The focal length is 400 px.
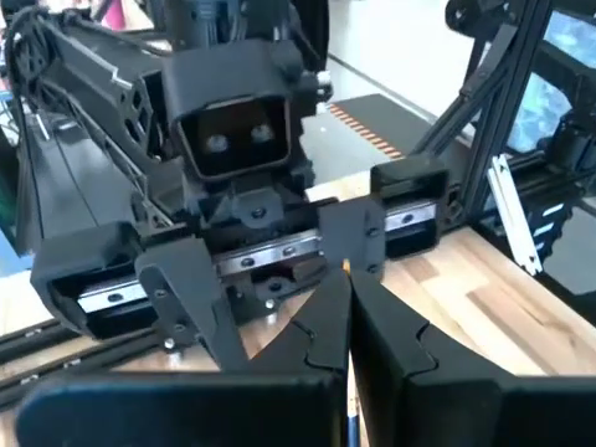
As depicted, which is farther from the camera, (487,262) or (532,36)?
(487,262)

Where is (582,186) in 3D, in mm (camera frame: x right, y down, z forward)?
(469, -60, 639)

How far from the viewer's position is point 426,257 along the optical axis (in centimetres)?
51.7

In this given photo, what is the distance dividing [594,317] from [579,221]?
6.104 ft

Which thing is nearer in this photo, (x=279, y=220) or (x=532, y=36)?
(x=279, y=220)

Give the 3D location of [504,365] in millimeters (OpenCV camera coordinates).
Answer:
(209, 144, 395)

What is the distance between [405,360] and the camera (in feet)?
0.201

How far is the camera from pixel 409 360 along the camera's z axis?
0.061 m

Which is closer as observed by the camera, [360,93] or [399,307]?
[399,307]

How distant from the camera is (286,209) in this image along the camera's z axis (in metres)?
0.189

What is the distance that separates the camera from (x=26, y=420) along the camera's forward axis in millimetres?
36

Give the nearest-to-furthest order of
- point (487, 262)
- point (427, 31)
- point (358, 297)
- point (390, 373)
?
point (390, 373) < point (358, 297) < point (487, 262) < point (427, 31)

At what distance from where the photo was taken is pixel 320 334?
7.0 cm

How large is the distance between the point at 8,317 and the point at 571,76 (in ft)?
2.619

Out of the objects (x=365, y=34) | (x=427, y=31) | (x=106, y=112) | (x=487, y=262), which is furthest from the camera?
(x=365, y=34)

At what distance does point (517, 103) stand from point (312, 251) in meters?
0.387

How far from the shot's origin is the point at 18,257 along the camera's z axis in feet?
4.440

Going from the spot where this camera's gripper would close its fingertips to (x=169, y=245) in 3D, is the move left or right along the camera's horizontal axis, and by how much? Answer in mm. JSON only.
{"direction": "left", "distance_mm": 66}

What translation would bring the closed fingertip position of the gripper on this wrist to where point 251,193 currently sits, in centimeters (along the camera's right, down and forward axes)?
(-3.5, -3.3, 7.2)

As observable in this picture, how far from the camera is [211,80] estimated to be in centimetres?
15.3

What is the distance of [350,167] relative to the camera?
8.194ft

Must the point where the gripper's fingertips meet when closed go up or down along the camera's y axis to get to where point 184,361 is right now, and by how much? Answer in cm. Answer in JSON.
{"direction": "down", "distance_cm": 11.9}

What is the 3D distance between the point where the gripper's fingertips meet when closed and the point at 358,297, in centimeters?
2.2

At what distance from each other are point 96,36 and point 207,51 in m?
0.264

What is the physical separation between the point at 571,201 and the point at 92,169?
6.266 feet

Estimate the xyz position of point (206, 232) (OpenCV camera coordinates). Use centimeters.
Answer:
(-4.2, 0.4, 18.7)

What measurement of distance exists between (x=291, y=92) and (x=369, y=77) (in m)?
3.757
